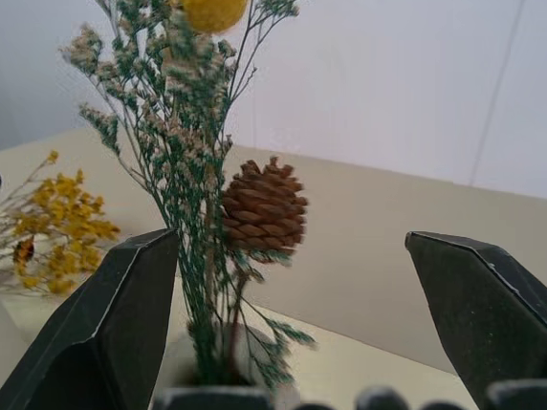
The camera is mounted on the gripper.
**Question:** What's the range from the camera to pixel (357, 116)? Tell me briefly.
**Answer:** 61.9 cm.

**Question:** Range to the pine cone at pixel (262, 209)? Tell me briefly.
**Answer:** About 15.6 cm.

**Question:** Give the depth of pixel (333, 167) relative to the camera. Tell me briefly.
**Answer:** That's 71.5 cm.

**Question:** From the camera, how far is pixel (459, 137)? Tell me briefly.
**Answer:** Estimated at 56.5 cm.

**Question:** Estimate how far from the lens pixel (525, 142) is. Tell me briefly.
**Answer:** Depth: 53.0 cm.

